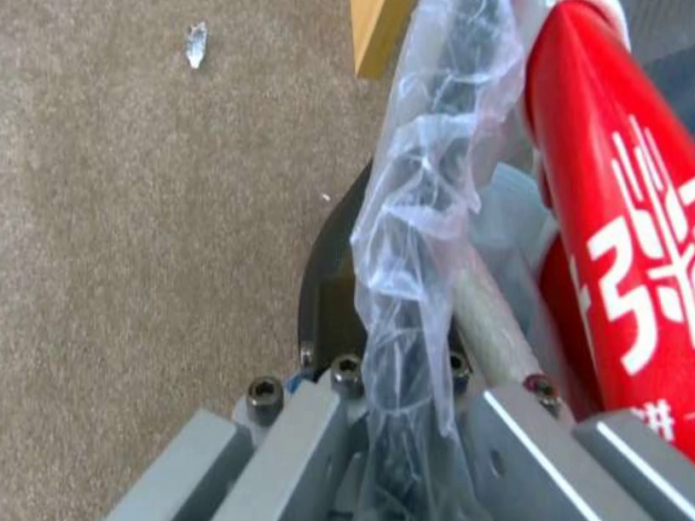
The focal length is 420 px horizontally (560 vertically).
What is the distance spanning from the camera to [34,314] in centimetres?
32.7

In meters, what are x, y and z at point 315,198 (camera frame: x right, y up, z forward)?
(-0.032, 0.045, 0.406)

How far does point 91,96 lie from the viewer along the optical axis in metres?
0.37

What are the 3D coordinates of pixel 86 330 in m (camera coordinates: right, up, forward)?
(-0.217, -0.044, 0.334)

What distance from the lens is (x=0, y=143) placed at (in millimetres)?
345

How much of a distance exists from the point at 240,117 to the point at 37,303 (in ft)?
0.70

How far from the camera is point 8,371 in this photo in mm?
315

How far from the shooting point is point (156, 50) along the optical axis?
1.296 feet

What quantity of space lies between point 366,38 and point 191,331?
266mm

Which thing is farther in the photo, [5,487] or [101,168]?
[101,168]

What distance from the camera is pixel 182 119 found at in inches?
15.28

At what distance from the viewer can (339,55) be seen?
0.44 meters

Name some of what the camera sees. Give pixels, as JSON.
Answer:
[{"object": "bin", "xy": [330, 285]}]

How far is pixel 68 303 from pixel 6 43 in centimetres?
19.2

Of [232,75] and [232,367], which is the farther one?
[232,75]

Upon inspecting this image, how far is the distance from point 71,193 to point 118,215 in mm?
42

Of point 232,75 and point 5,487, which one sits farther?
point 232,75

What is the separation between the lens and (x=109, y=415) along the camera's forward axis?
1.072 feet
